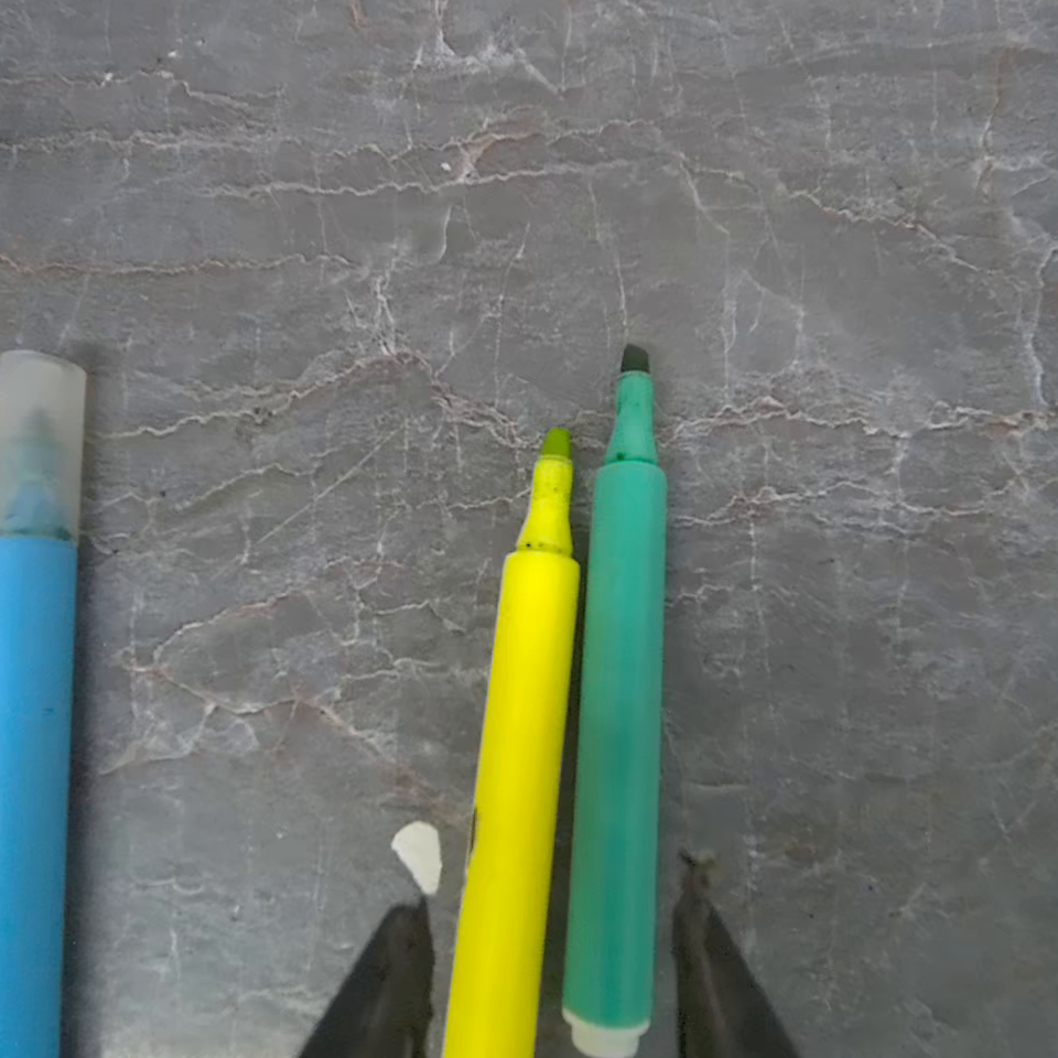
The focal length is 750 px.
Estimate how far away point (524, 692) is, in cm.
13.7
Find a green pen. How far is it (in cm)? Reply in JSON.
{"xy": [610, 950], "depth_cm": 12.7}
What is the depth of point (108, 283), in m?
0.166
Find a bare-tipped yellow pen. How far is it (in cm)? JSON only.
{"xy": [492, 1014], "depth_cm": 12.4}
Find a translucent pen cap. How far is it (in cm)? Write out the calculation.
Pixel: (36, 459)
Opposite edges: (31, 536), (43, 353)
Size in the image = √((43 − 31)² + (536 − 353)²) = 183 px
Real size ≈ 3.5 cm
Depth = focal length × real size / size in the image = 750 × 3.5 / 183 = 14.3 cm
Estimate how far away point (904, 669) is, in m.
0.152
